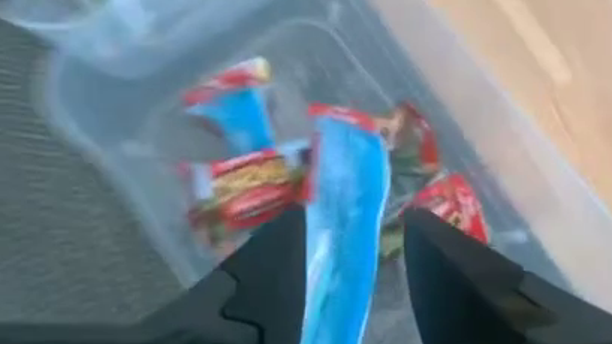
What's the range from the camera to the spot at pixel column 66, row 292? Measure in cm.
Looks like 23.7 centimetres.
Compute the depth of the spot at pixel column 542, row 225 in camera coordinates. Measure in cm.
The depth is 25.4 centimetres.
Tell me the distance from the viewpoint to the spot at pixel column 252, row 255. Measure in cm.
8.2 centimetres, roughly.
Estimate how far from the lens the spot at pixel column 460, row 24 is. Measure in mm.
Approximately 271 millimetres.
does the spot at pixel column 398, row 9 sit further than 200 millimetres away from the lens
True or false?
true
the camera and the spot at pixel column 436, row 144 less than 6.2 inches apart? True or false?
false
